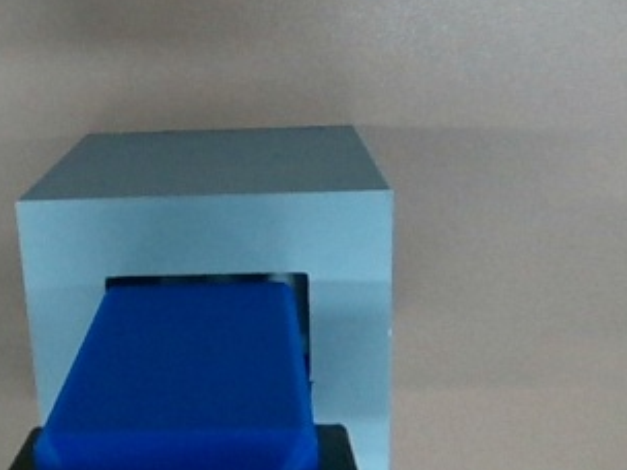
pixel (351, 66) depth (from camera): 0.262 m
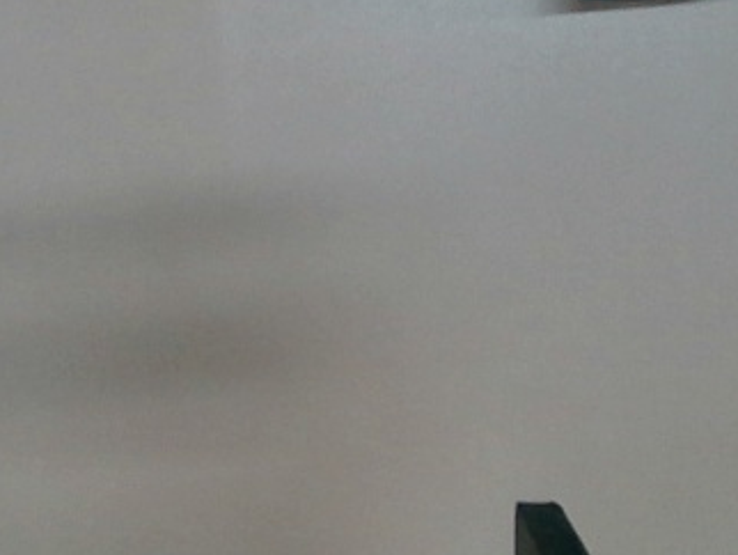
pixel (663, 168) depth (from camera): 0.596 m
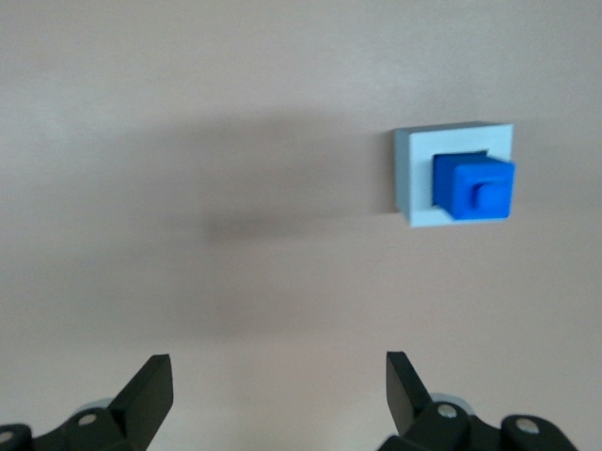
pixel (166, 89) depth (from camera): 0.405 m
